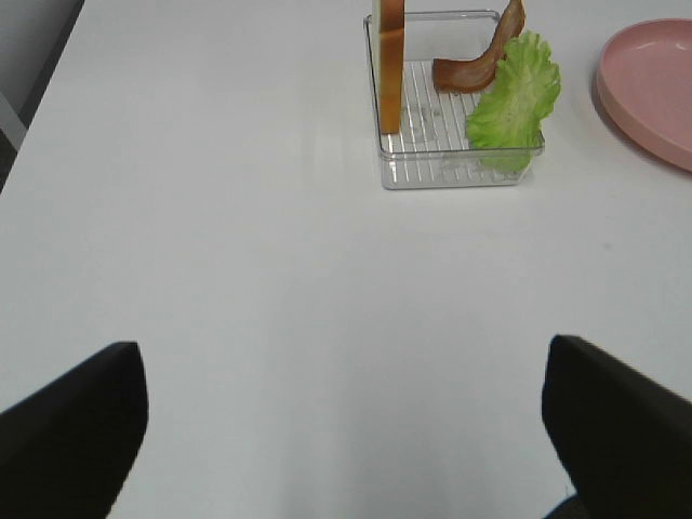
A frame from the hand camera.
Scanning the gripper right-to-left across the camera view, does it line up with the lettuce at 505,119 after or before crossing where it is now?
before
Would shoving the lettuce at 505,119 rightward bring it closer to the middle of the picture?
no
